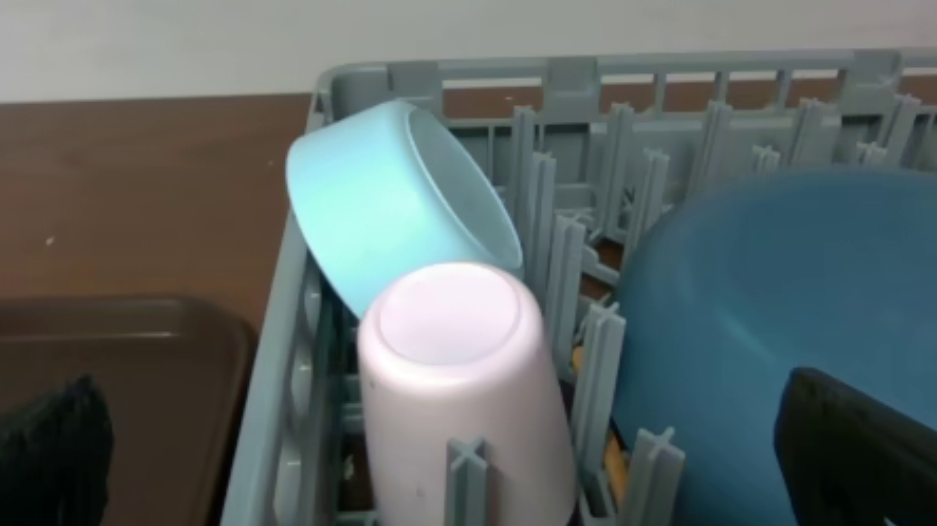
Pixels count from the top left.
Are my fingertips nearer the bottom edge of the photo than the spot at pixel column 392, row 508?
No.
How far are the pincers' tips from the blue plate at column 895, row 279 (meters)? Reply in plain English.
The gap between the jaw tips and the blue plate at column 895, row 279 is about 0.201 m.
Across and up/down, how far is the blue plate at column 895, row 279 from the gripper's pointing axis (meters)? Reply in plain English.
The in-plane displacement from the gripper axis to the blue plate at column 895, row 279 amounts to 0.153 m to the right and 0.051 m down.
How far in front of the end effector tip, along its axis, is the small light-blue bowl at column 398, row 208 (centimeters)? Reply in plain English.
Measured along the approach axis, the fingertips are short of the small light-blue bowl at column 398, row 208 by 15.2 cm.
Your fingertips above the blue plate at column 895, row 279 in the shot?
No.
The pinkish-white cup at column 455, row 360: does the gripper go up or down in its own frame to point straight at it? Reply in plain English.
In the end effector's frame, the vertical direction toward the pinkish-white cup at column 455, row 360 is down.
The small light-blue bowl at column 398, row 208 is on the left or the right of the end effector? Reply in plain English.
Relative to the gripper, the small light-blue bowl at column 398, row 208 is on the left.
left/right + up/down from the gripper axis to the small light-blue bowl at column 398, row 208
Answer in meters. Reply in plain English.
To line the gripper up with the small light-blue bowl at column 398, row 208 in its own frame, it should move 0.011 m to the left and 0.042 m down.
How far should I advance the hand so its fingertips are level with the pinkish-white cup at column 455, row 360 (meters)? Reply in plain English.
Along the gripper's pointing direction, the pinkish-white cup at column 455, row 360 lies ahead of the fingertips by 0.085 m.
